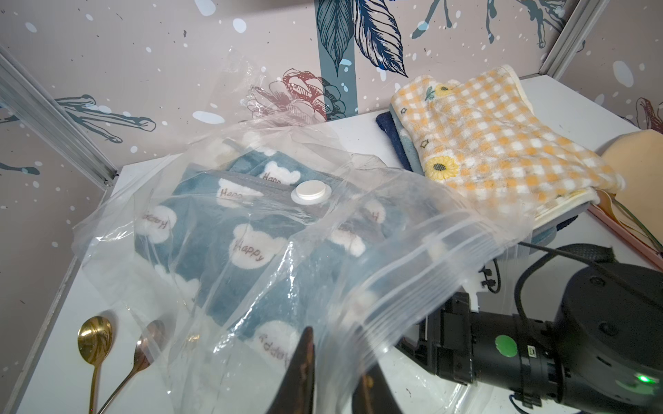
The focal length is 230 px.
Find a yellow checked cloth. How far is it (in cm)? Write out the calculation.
Pixel: (489, 150)
Opposite edges: (422, 76), (554, 207)
Size in pixels = √((554 − 422)² + (207 − 76)²) = 186 px
Real size ≈ 31.3 cm
Depth = focal length × real size ÷ size in pixels = 230 × 31.3 ÷ 186 = 38.7 cm
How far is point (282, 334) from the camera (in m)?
0.247
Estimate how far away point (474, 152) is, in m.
0.363
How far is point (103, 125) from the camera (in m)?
0.500
